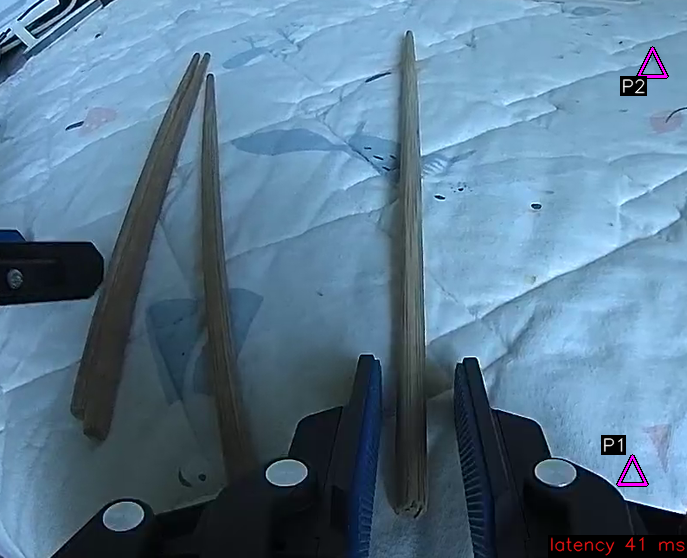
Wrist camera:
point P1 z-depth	100 millimetres
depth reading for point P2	210 millimetres
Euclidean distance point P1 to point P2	203 millimetres
